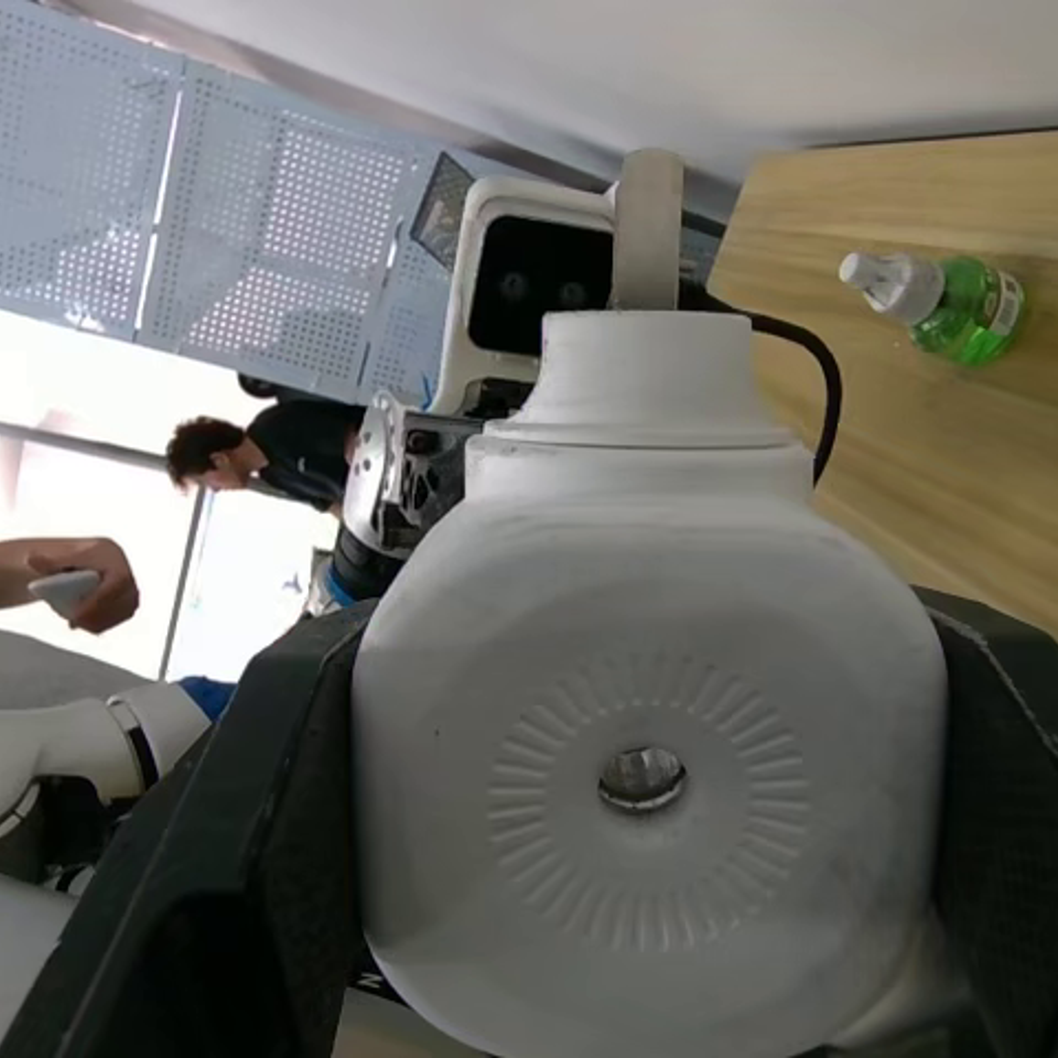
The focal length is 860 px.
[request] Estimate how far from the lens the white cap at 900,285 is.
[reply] About 36.8 cm.
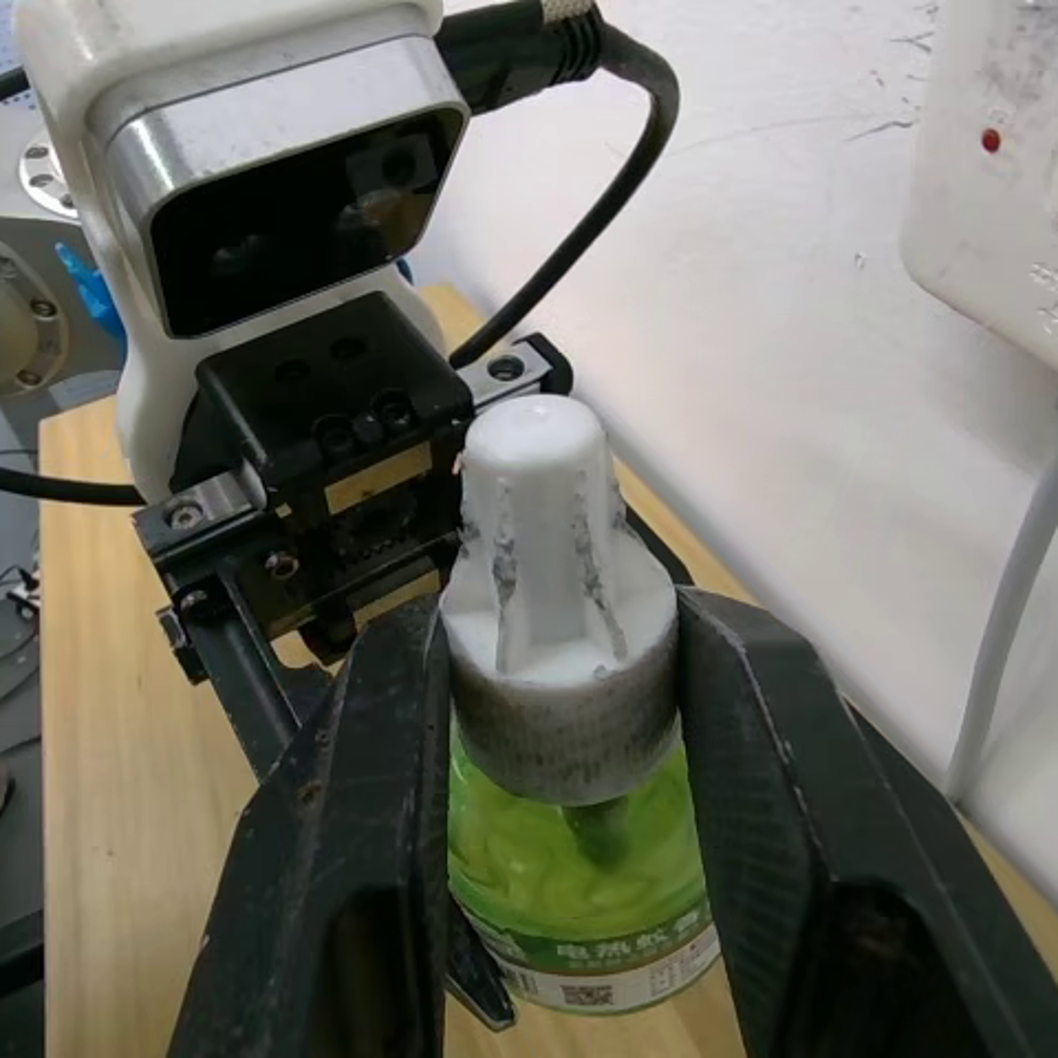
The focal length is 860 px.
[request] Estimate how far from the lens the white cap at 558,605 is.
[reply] About 8.5 cm.
